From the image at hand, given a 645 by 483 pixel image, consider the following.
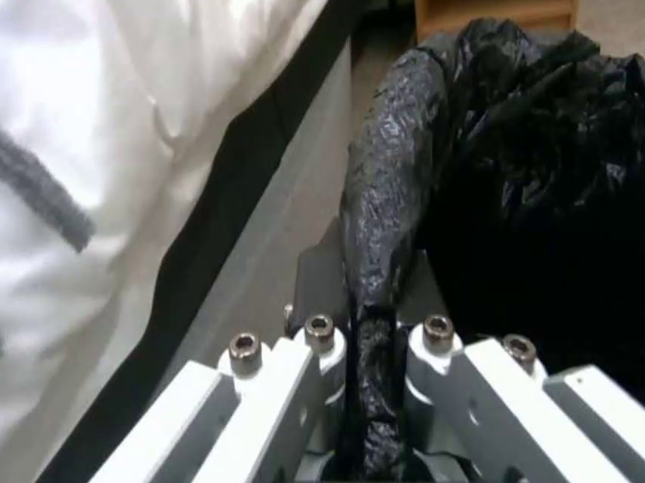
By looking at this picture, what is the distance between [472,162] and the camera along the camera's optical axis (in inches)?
6.58

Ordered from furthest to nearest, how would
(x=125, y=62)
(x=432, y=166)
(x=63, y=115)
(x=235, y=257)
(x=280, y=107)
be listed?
(x=280, y=107)
(x=235, y=257)
(x=125, y=62)
(x=63, y=115)
(x=432, y=166)

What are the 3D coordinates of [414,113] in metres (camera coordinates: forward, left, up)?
(0.126, -0.032, 0.033)

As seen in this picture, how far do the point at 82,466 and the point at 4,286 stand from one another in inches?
6.02

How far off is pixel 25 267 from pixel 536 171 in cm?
25.0

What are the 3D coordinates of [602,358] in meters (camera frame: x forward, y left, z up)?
(0.205, -0.160, -0.050)

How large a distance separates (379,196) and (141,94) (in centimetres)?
20.5

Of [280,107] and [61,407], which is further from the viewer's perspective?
[280,107]

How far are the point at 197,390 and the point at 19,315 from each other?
150 mm

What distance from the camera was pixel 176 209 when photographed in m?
0.304

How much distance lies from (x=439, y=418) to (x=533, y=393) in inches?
0.98

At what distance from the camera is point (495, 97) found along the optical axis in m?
0.159

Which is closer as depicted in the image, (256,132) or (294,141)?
(256,132)

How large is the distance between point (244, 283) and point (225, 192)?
8.0cm

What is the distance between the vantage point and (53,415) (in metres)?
0.201

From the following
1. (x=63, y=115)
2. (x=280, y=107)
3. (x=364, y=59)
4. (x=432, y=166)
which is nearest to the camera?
(x=432, y=166)

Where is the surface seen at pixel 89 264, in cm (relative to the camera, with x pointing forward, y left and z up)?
(20.1, 12.8, -0.9)

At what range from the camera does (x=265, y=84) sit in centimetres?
41.8

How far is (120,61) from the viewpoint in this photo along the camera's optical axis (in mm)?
232

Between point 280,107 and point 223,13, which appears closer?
point 223,13

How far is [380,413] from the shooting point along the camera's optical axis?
9.0 cm

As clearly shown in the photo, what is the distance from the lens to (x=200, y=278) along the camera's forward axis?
0.383 m

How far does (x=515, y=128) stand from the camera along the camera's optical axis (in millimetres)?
166
